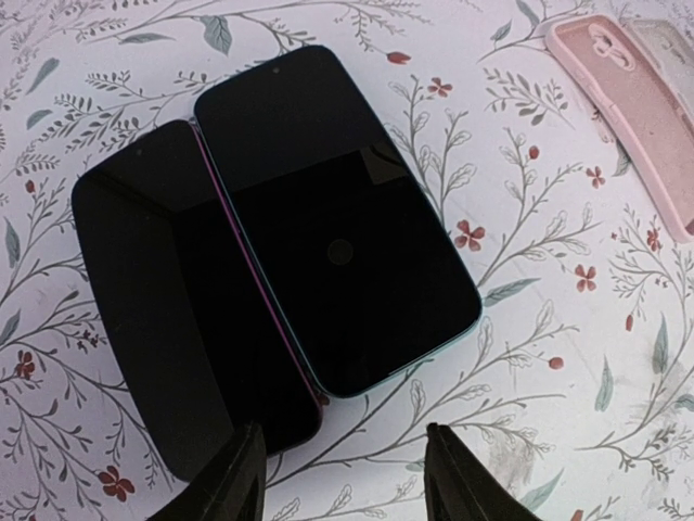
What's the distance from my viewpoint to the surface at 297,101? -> It's about 15.1 cm away.
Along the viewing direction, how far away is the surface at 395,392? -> Roughly 13.7 cm.
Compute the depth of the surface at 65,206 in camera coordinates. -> Around 15.0 cm.
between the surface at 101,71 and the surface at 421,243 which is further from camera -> My answer is the surface at 101,71.
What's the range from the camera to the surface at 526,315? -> 14.3 cm from the camera.
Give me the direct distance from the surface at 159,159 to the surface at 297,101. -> Estimated: 6.6 cm.
